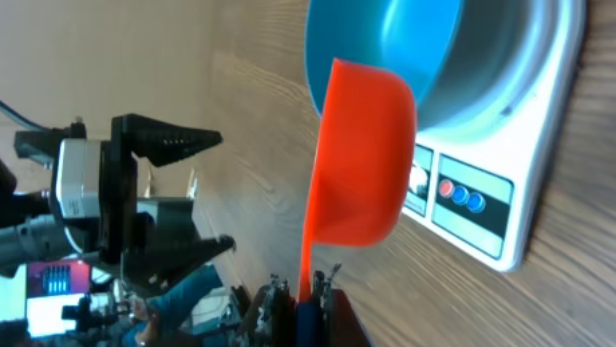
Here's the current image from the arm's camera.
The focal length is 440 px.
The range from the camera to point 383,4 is 33.6 cm.
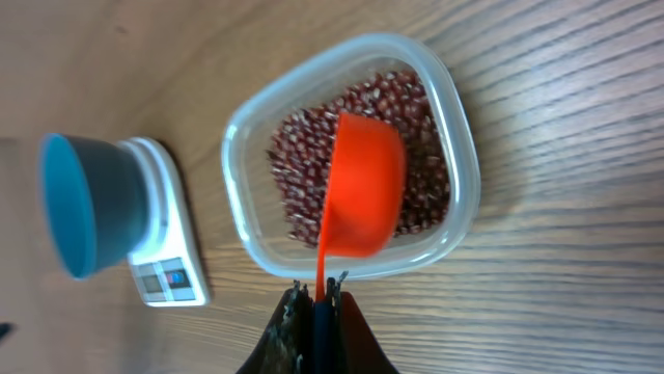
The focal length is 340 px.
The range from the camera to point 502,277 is 20.3 cm.
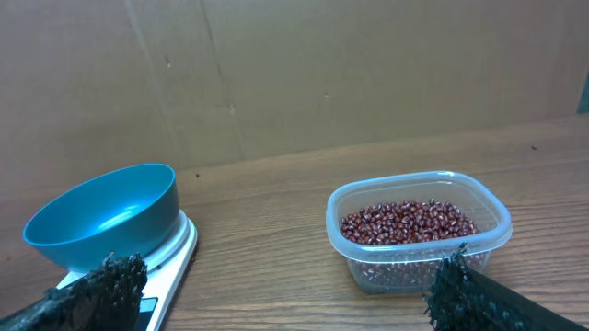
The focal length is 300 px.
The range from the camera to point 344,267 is 33.0 cm.
